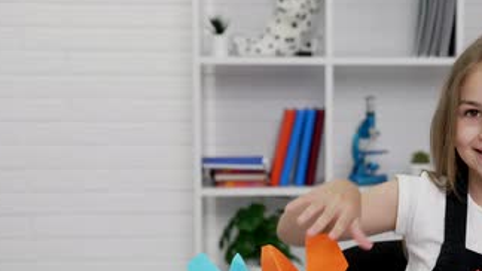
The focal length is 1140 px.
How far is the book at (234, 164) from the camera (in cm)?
398.8
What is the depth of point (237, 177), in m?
4.004
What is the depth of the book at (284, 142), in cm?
402.7
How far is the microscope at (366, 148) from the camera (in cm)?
408.6
